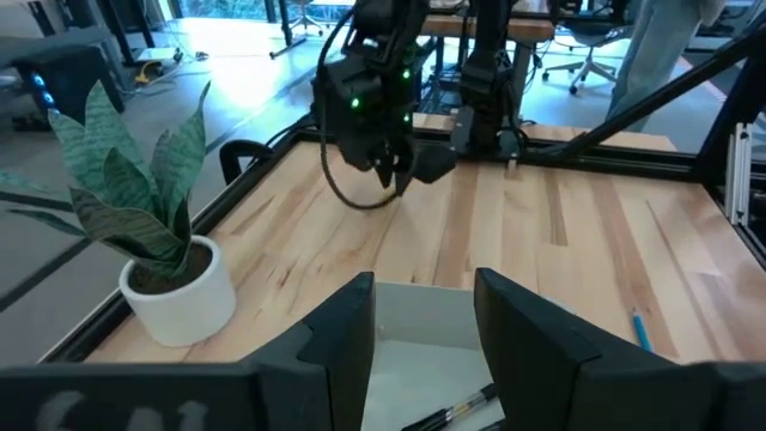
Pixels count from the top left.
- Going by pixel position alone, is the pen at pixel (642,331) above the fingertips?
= no
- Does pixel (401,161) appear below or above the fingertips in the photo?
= above
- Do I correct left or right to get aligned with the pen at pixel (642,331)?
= right
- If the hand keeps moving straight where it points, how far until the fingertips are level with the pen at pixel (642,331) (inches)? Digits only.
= 9.8
